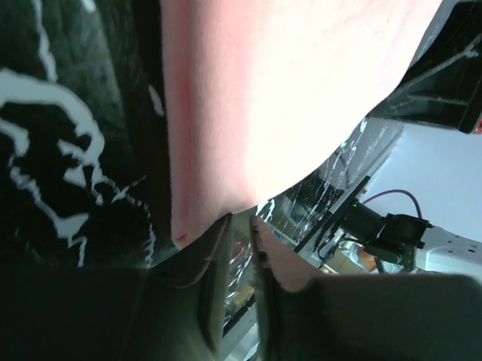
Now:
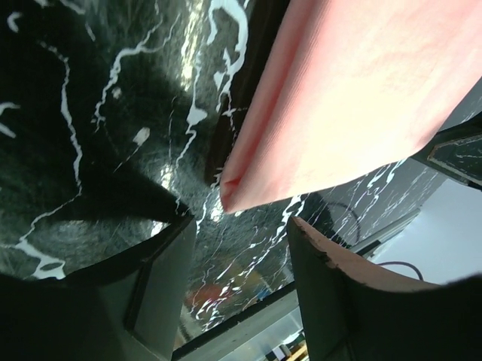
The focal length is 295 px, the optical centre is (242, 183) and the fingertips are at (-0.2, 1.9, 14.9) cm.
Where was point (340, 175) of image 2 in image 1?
[304, 171]
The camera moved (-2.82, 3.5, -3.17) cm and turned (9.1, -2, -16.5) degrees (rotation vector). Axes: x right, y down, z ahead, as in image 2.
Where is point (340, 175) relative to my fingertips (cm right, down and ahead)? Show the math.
Match in image 1: (304, 171)
Lens distortion: small
Corrected for the turn = (304, 171) rotated by (-9.1, 2, 16.5) degrees = (310, 238)
Shift in y = 238 - 175 = 63 px
Pixels from centre = 238 - 183 = 55 px
Depth = (focal length × move down - pixels from centre × move ahead) / shift = (295 × 3.5 - 55 × (-3.17)) / 63 = (1032.5 - (-174.35)) / 63 = 1206.85 / 63 = 19.2 cm
Right of the camera = (x - centre x) × depth / focal length = (340 - 242) × 19.2 / 295 = 6.4 cm
Down from the camera = (y - centre y) × depth / focal length = (175 - 183) × 19.2 / 295 = -0.5 cm
From the fingertips = (right, down, depth) - fingertips = (6.4, -0.5, 19.2) - (-0.2, 1.9, 14.9) = (6.6, -2.4, 4.3) cm
Between the fingers? no
